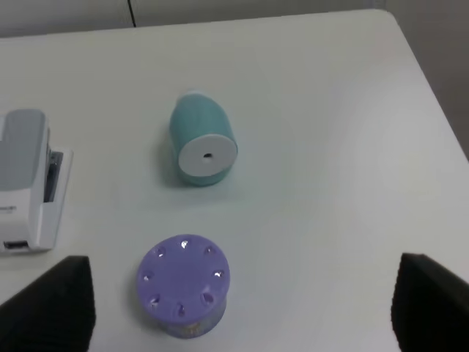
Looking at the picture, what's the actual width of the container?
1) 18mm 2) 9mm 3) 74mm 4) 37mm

3

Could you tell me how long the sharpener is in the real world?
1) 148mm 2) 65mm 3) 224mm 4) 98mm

4

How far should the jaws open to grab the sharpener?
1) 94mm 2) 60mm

2

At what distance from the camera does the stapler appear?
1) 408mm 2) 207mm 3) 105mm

1

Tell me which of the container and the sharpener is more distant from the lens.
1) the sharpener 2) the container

1

